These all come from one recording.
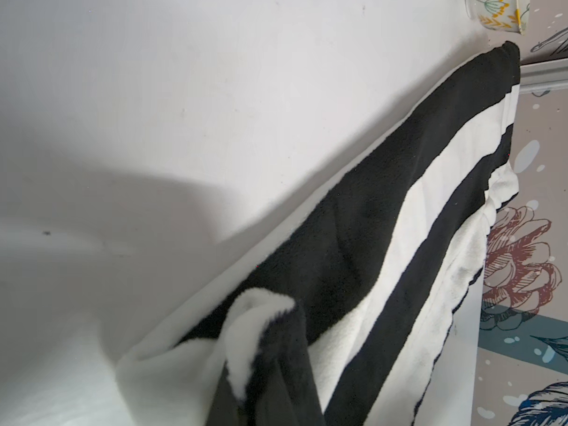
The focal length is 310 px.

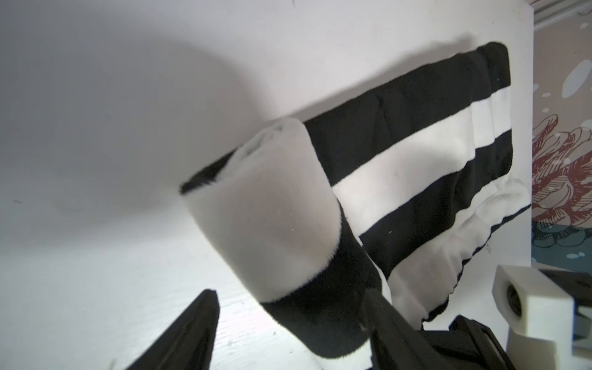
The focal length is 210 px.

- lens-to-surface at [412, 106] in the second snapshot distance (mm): 218
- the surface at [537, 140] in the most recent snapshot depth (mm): 459
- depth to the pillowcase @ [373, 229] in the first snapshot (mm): 194
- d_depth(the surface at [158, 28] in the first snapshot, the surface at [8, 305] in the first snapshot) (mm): 24
